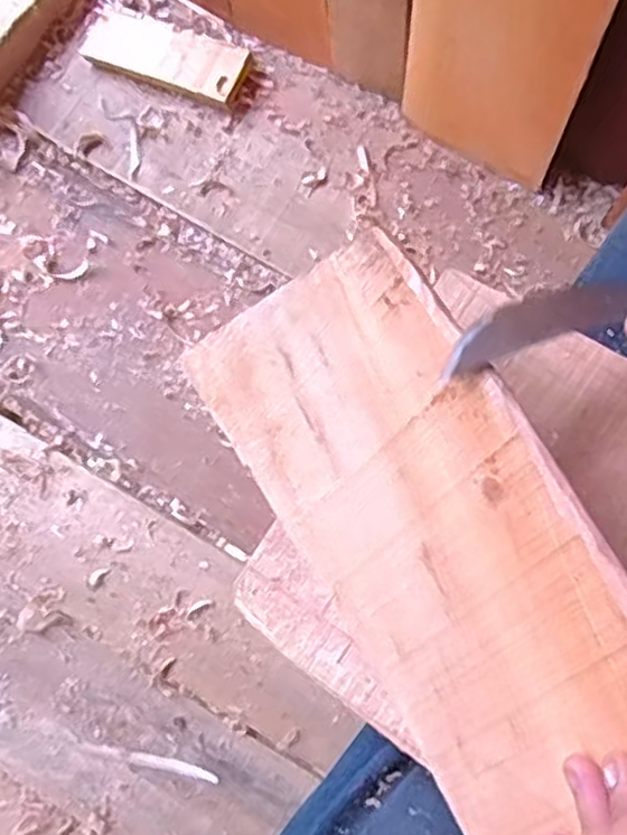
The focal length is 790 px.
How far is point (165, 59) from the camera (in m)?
0.581
